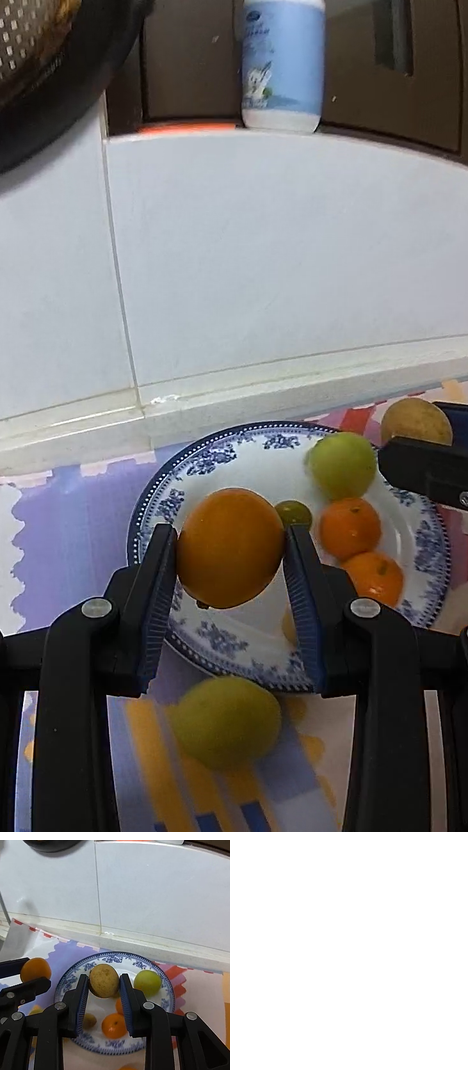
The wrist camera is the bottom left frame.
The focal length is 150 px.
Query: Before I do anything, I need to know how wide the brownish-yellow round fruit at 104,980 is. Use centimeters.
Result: 2.4 centimeters
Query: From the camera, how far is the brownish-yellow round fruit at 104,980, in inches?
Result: 4.2 inches
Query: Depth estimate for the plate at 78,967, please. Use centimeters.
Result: 29.9 centimeters
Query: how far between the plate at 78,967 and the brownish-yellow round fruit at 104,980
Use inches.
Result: 7.9 inches
